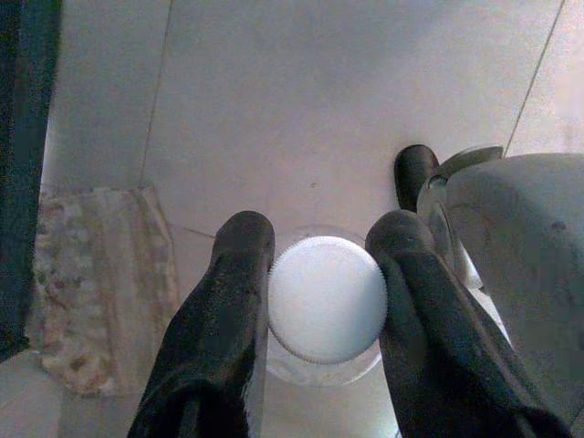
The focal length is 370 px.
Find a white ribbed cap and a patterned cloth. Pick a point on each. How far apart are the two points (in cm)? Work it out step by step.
White ribbed cap: pixel (324, 296), depth ≈ 8.0 cm
Patterned cloth: pixel (92, 284), depth ≈ 70.4 cm
Gap in the image plane ≈ 40.7 cm
Depth gap = 70.4 - 8.0 = 62.4 cm
Total distance = √(gap in the image plane² + depth gap²) = √(40.7² + 62.4²) = 74.5 cm
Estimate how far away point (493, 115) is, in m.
0.56
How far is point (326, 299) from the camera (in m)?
0.08
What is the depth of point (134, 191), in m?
0.66
